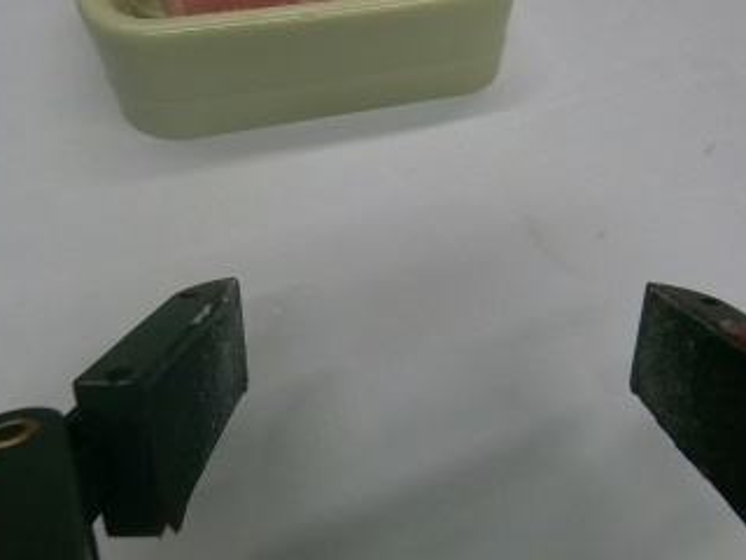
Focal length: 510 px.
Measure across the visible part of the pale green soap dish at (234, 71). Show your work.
Actual size ~ 11.4 cm
Edges: (106, 68), (497, 68)
Size in pixels = 497 - 106 = 391 px
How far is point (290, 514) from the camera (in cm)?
10.3
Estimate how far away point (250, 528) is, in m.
0.10
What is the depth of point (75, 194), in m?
0.14
